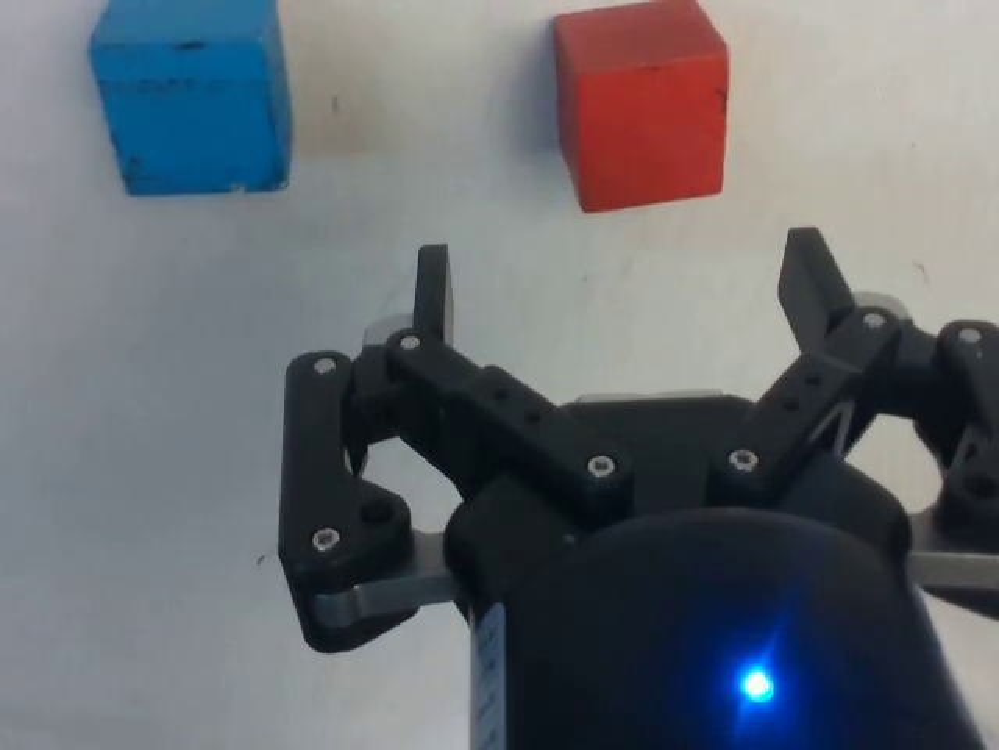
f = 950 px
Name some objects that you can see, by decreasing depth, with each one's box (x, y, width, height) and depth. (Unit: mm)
red cube: [554, 0, 175, 211], 291 mm
blue cube: [91, 0, 201, 195], 280 mm

